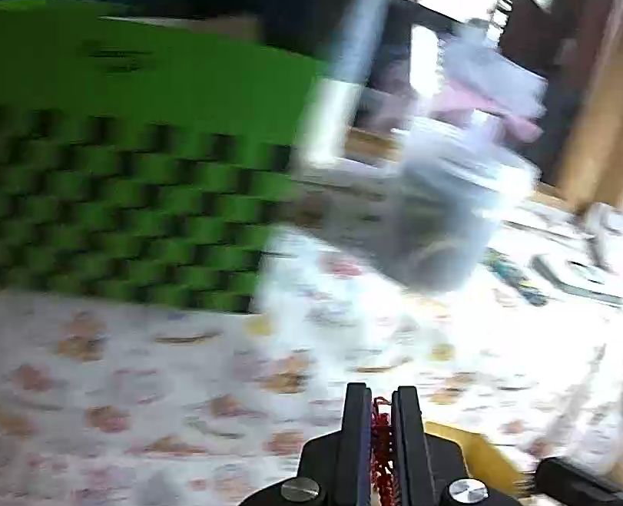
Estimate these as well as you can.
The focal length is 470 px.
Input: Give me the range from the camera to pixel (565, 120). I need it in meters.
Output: Pixel (565, 120) sits about 0.48 m away.
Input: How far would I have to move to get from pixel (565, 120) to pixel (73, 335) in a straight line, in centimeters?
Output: Roughly 53 cm.
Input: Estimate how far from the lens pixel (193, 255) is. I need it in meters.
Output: I'd say 0.21 m.
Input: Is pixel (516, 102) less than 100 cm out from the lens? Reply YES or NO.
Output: YES
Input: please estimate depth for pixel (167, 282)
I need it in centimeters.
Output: About 22 cm from the camera.
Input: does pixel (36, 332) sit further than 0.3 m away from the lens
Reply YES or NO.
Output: NO
